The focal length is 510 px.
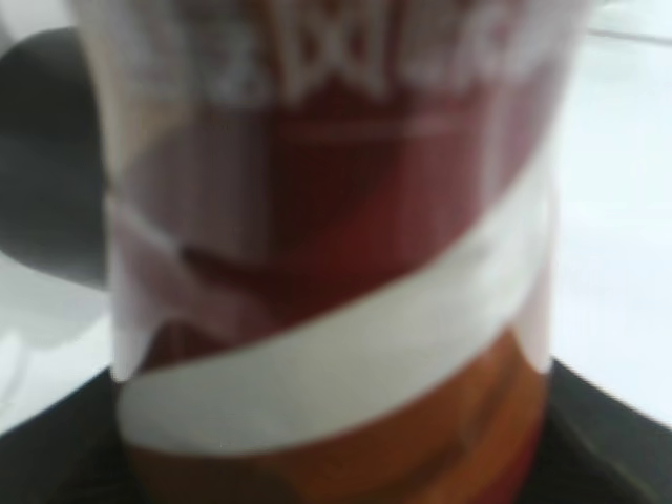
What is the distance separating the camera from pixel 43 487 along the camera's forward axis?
5.7 cm

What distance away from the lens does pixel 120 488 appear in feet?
0.220

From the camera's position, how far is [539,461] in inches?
2.70

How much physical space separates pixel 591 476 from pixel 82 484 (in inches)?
2.26

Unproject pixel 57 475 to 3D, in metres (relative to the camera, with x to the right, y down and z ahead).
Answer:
(-0.033, 0.028, 0.060)

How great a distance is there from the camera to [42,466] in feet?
0.204

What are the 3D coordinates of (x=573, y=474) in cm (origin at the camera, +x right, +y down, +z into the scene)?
(2.7, 2.8, 6.0)

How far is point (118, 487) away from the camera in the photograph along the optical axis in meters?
0.066

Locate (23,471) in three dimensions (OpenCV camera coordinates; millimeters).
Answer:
(-37, 28, 61)

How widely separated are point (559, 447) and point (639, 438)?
0.45 inches

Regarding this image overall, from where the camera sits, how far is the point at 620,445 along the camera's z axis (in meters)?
0.065

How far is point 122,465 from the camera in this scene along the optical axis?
0.222ft

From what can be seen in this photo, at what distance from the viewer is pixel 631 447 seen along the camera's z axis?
0.065m

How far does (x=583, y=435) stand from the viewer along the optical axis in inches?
2.68
